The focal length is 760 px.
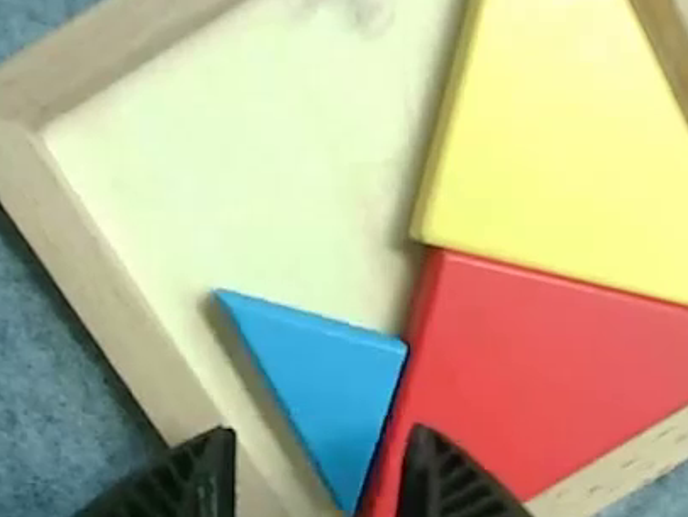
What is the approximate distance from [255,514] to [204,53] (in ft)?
0.262

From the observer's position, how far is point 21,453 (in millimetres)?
132

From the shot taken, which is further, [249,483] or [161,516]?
[249,483]

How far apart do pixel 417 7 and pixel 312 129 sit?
0.085 ft

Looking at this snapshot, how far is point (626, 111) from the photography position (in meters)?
0.133

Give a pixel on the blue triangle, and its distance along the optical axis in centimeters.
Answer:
[319,383], 13.2 centimeters

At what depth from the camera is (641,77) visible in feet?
0.436

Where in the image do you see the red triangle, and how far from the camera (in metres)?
(556, 392), 0.136 metres

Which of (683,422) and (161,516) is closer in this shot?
(161,516)

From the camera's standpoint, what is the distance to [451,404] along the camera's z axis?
0.438 ft

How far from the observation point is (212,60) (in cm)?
12.6

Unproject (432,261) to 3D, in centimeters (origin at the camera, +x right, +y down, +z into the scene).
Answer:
(1.5, 0.1, 13.3)

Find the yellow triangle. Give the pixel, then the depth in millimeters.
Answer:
(590, 138), 132 millimeters

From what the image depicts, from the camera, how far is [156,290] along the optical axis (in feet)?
0.426

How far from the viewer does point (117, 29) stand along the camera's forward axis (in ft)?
0.391

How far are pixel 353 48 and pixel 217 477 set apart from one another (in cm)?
7.2

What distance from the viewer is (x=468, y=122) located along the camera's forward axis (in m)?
0.129

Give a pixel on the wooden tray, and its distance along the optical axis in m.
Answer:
(124, 326), 0.127 m

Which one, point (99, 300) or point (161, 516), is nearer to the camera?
point (161, 516)

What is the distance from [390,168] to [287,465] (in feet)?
0.186

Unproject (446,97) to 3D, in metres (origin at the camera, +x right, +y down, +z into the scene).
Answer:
(0.017, -0.027, 0.132)
